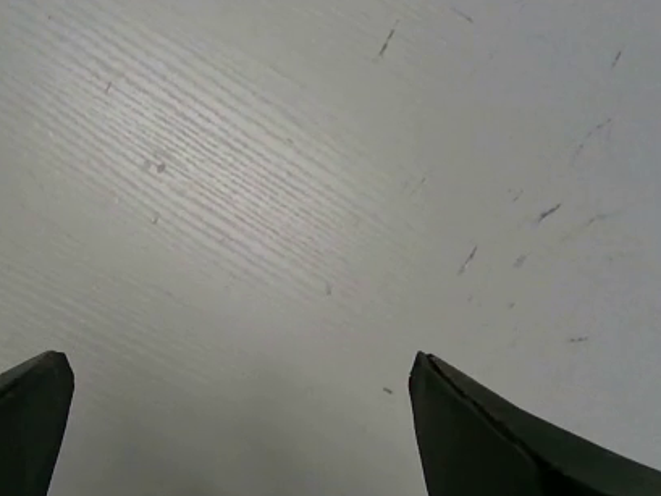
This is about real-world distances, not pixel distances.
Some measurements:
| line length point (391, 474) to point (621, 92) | 21 centimeters. |
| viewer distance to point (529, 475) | 9 centimeters. |
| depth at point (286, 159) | 28 centimeters. |
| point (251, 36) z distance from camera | 28 centimeters. |
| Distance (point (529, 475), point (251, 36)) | 24 centimeters. |
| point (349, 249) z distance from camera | 29 centimeters. |
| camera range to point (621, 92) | 32 centimeters. |
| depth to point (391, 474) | 28 centimeters. |
